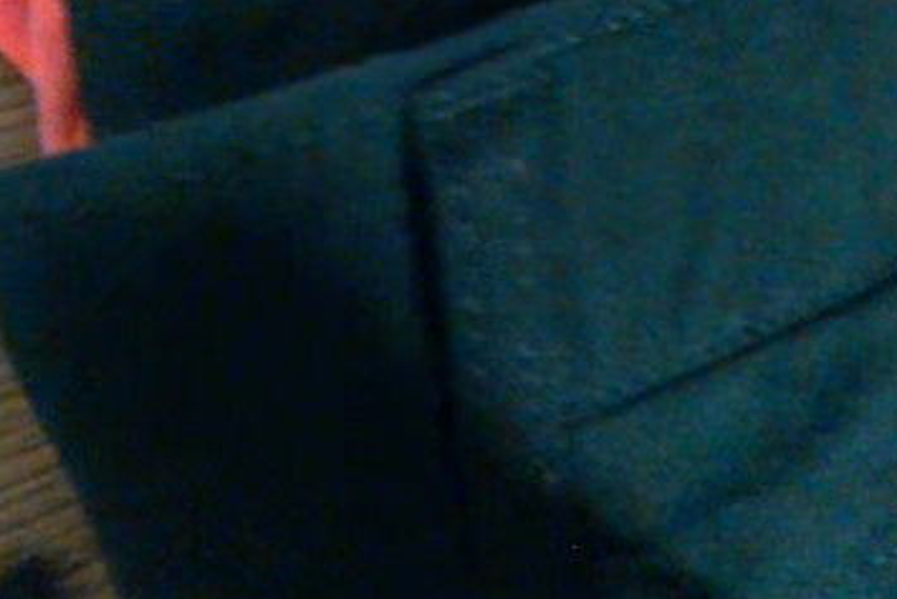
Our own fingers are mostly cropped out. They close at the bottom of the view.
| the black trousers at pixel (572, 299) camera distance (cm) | 8 |
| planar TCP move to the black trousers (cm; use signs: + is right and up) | (2, 3) |
